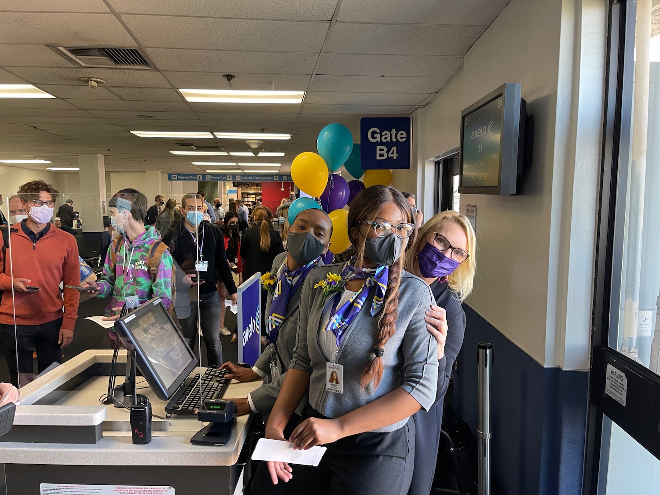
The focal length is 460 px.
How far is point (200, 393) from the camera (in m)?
1.693
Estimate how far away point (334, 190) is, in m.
4.211
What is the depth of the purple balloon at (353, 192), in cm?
527.3
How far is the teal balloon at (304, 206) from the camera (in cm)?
348.8
